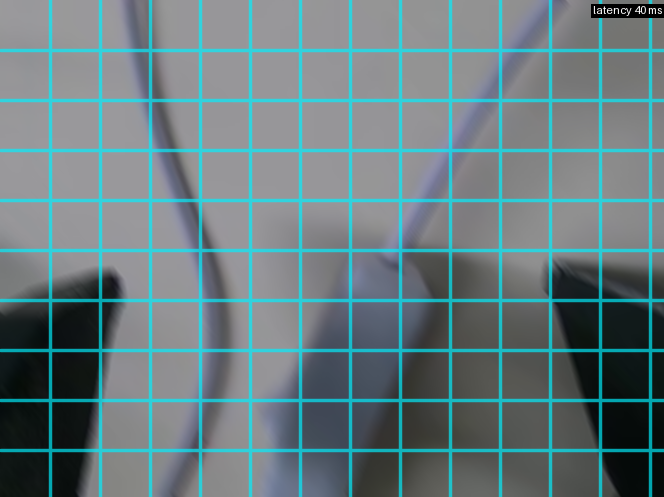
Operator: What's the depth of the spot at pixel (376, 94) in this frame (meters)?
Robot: Around 0.124 metres.
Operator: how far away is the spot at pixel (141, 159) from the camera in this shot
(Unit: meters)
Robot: Around 0.162 metres.
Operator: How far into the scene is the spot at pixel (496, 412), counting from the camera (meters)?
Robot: Around 0.113 metres.
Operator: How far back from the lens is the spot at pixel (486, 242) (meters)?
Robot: Around 0.113 metres.
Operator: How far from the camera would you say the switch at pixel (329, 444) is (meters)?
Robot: Around 0.107 metres.
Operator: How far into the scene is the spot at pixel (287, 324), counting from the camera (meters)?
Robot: Around 0.138 metres.
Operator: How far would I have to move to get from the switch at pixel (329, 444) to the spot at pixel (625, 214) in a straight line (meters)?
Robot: Around 0.059 metres.
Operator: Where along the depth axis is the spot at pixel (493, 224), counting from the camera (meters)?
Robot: Around 0.112 metres.
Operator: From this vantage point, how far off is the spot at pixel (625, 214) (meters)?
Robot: Around 0.103 metres.
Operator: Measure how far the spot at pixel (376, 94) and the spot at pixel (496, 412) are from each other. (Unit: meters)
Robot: Around 0.062 metres.
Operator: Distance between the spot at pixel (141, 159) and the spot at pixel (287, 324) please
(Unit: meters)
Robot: Around 0.061 metres.
